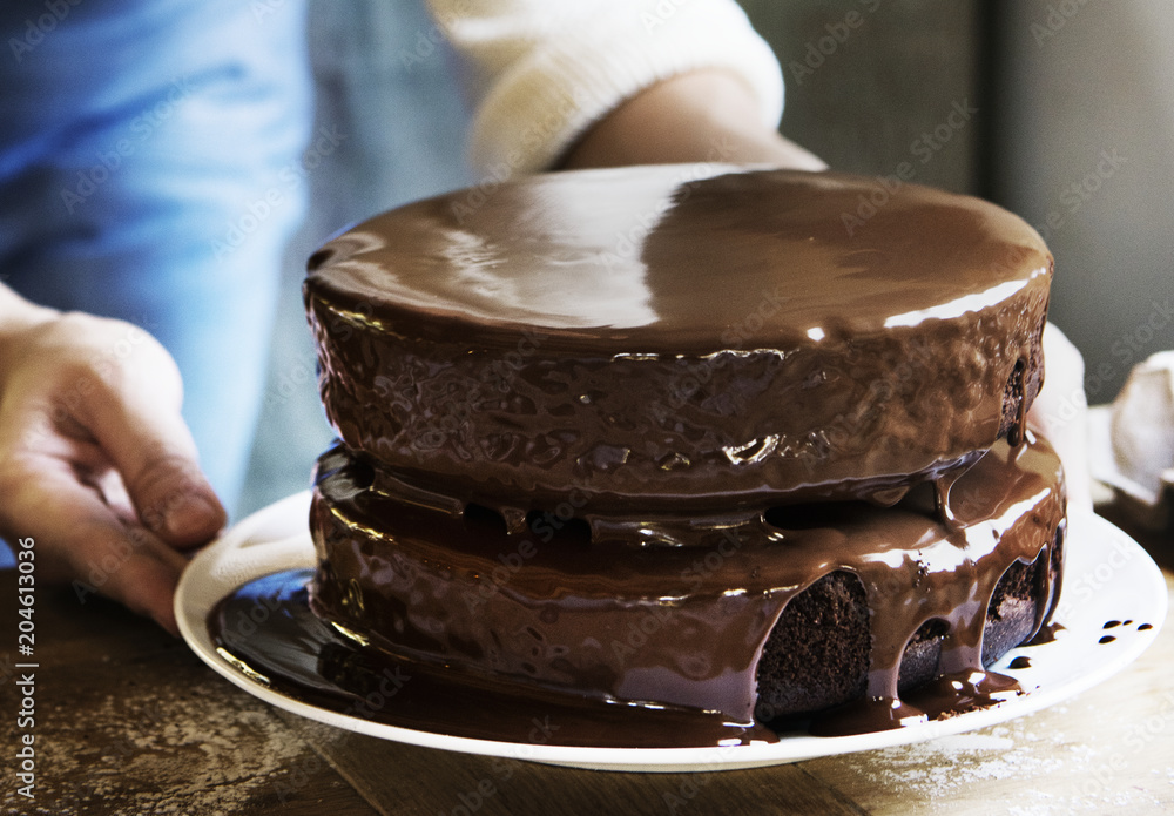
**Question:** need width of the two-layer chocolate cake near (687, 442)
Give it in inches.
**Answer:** about 7.8 in

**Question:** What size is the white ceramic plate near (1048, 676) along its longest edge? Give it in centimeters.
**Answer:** about 28.1 cm

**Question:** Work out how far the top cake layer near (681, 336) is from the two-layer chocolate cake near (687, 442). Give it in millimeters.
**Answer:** about 28 mm

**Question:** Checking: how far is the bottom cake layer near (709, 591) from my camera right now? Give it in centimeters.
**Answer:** about 46.1 cm

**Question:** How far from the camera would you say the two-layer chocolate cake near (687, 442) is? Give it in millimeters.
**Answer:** about 453 mm

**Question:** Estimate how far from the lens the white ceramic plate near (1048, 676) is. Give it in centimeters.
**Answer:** about 48.6 cm

